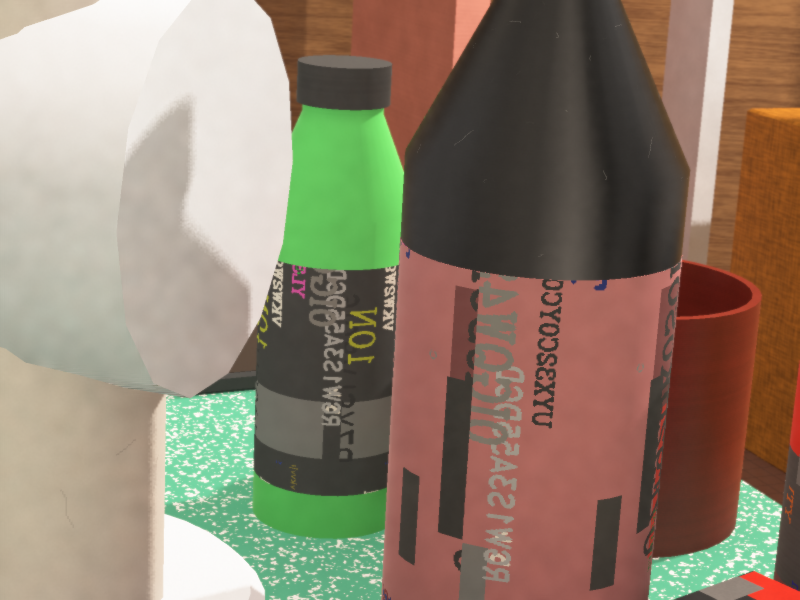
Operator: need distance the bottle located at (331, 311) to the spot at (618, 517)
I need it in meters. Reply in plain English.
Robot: Looks like 0.152m.
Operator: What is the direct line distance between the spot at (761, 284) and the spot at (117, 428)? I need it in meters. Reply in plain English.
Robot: Roughly 2.104m.
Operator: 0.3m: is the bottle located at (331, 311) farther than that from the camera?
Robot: yes
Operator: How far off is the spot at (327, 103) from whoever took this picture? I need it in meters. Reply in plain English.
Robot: Roughly 0.521m from the viewpoint.
